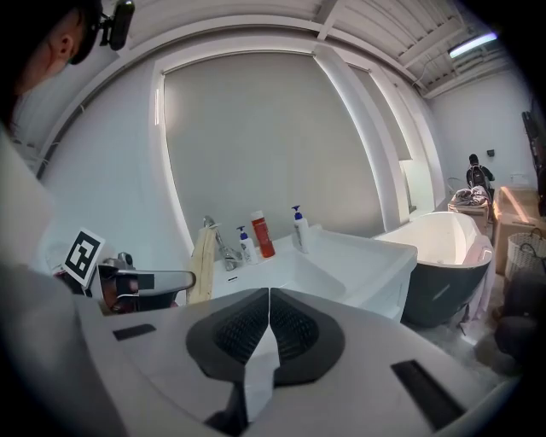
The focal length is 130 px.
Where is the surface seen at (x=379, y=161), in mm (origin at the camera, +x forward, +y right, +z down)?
(860, 907, -498)

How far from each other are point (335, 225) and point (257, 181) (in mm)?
639

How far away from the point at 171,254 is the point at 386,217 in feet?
5.436

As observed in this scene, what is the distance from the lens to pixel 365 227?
3.158ft

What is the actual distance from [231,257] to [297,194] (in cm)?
55.2

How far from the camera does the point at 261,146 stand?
0.759 metres

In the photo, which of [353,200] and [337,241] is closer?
[337,241]

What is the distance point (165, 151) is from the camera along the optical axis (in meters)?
0.651

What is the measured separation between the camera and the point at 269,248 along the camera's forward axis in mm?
594

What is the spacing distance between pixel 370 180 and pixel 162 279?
1.360m

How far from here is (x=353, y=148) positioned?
0.891 meters

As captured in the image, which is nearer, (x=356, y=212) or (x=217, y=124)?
(x=217, y=124)

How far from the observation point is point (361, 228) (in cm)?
95.3

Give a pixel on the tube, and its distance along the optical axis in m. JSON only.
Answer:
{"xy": [202, 265], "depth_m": 0.175}

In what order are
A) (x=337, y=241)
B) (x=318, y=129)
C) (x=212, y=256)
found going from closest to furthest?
(x=212, y=256), (x=337, y=241), (x=318, y=129)

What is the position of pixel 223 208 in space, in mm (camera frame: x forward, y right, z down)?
(743, -298, -69)

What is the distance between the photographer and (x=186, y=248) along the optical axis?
696 millimetres

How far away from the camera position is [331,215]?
34.82 inches
